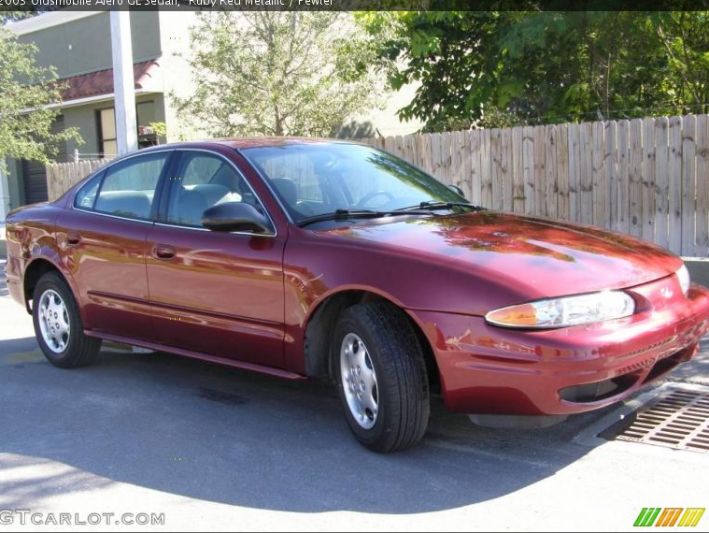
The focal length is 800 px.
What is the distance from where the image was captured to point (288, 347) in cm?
443

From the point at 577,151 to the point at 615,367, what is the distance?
5656mm

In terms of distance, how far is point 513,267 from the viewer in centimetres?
375

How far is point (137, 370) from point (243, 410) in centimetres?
145

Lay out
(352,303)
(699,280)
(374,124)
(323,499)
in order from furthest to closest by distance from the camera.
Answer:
(374,124)
(699,280)
(352,303)
(323,499)

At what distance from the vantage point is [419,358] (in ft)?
12.8

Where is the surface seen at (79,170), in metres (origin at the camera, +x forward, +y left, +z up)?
(14.38, 4.94, 1.72)

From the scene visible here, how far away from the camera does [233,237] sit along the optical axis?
4.68 m

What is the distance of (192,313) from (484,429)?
188 cm

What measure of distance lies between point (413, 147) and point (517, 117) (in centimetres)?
461

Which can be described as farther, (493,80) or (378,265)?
(493,80)

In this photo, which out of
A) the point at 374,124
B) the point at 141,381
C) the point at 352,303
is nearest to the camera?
the point at 352,303

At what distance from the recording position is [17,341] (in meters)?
7.27

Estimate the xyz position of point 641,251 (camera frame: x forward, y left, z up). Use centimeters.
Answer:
(434, -156, 8)

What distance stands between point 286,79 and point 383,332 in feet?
32.1

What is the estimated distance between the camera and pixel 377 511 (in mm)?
3505

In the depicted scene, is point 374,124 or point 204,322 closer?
point 204,322

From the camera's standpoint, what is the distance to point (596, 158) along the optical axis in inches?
342

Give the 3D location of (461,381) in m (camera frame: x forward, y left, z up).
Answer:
(3.72, -0.50, -0.54)

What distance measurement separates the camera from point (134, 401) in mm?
5276

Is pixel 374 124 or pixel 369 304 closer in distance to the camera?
pixel 369 304

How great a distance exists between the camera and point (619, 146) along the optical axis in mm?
8507

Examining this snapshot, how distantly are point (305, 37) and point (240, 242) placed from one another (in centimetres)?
917
